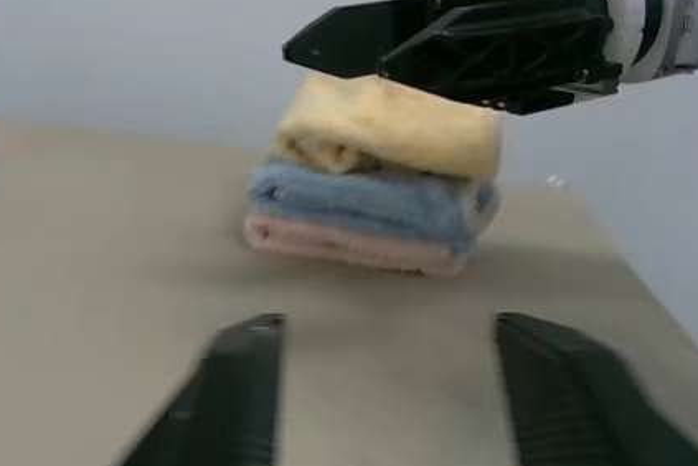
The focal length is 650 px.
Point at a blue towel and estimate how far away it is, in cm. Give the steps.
Pixel: (448, 212)
Opposite edges: (249, 186), (489, 220)
Size in pixels = √((489 − 249)² + (220 − 186)²) = 242 px
Physical size ≈ 15.4 cm
Distance = focal length × physical size ÷ size in pixels = 650 × 15.4 ÷ 242 = 41.4 cm
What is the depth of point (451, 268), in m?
0.420
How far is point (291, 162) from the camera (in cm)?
40.5
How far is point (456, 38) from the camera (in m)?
0.226
